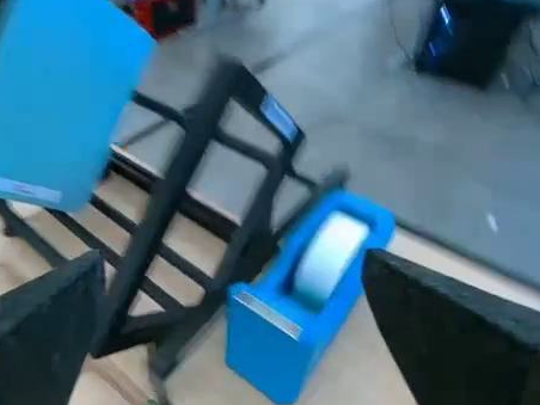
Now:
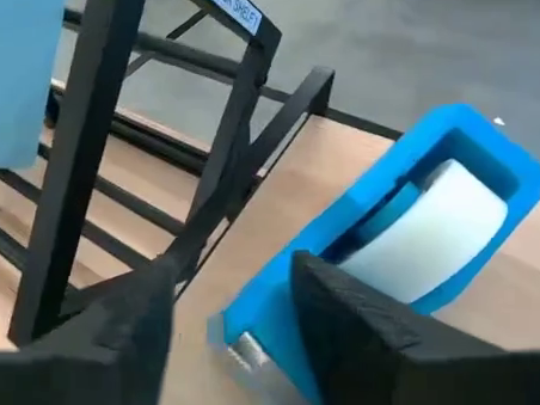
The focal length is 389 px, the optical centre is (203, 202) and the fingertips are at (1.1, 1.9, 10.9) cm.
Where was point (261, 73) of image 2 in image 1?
[289, 165]
